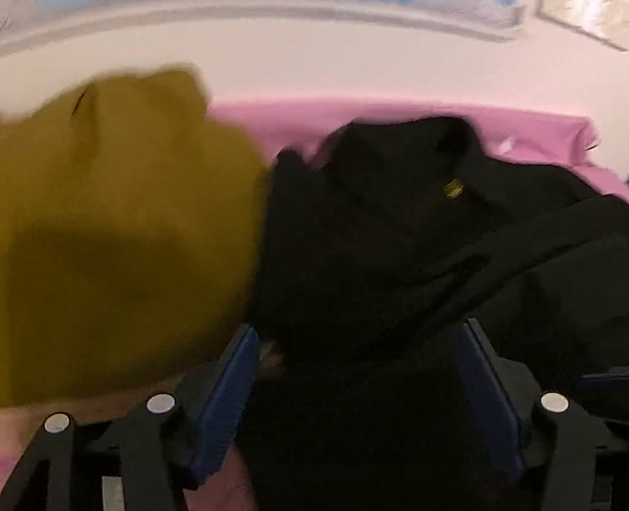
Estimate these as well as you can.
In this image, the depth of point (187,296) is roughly 17.8 cm.
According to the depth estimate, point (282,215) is 22.1 cm from the camera.
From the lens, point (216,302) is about 18.5 cm away.
